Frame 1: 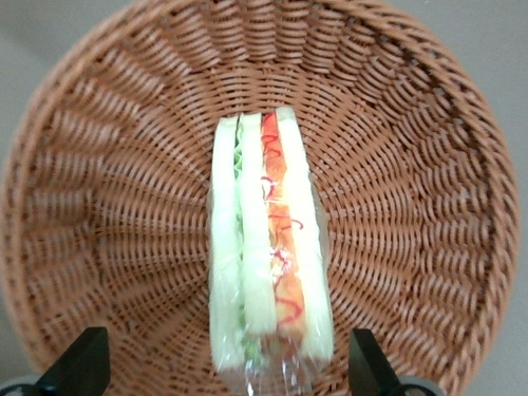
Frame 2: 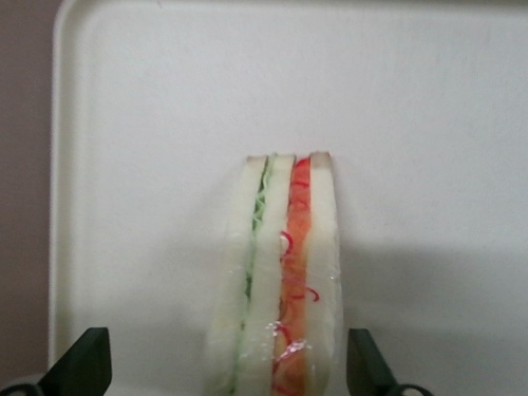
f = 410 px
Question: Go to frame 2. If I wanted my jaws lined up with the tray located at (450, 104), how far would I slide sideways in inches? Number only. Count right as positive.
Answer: +4.5

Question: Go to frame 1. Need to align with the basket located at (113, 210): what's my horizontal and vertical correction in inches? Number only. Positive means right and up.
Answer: -3.3, +1.2

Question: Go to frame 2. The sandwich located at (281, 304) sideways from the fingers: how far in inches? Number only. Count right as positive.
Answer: +0.8

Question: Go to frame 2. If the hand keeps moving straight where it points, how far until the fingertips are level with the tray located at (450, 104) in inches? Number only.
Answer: 2.9

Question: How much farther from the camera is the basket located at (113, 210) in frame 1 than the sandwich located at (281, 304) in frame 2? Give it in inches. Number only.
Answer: 4.3

